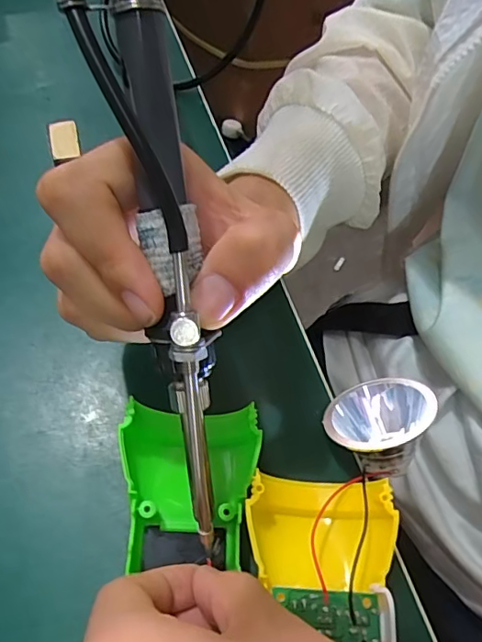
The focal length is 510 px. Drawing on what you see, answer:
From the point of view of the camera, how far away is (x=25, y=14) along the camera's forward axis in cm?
35.2

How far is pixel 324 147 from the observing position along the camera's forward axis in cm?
24.8

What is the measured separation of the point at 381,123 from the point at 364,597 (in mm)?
224

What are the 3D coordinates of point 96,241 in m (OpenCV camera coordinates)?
(-0.040, -0.021, 0.141)

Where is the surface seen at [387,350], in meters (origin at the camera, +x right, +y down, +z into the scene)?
(0.092, 0.019, 0.325)

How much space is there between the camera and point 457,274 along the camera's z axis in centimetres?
28.6

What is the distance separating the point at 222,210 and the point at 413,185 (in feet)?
0.636

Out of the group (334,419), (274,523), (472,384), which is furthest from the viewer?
(472,384)

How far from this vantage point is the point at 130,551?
17.0 cm

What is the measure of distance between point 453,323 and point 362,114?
11.5 cm

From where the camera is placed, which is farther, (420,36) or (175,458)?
(420,36)

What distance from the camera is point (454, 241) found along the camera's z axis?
0.984 feet

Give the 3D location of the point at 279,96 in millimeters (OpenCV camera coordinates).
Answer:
(19, -112, 266)

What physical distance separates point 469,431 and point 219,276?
0.186 m

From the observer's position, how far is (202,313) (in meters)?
0.151

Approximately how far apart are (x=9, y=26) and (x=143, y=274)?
295mm

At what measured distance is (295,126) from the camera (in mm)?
252

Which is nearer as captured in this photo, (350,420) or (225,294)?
(225,294)

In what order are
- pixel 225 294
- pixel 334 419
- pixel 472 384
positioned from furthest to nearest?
pixel 472 384, pixel 334 419, pixel 225 294

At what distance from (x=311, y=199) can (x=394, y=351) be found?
5.01 inches

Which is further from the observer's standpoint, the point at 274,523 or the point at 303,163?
the point at 303,163

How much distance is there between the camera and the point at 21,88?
0.321 m

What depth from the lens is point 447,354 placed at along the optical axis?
0.890 feet
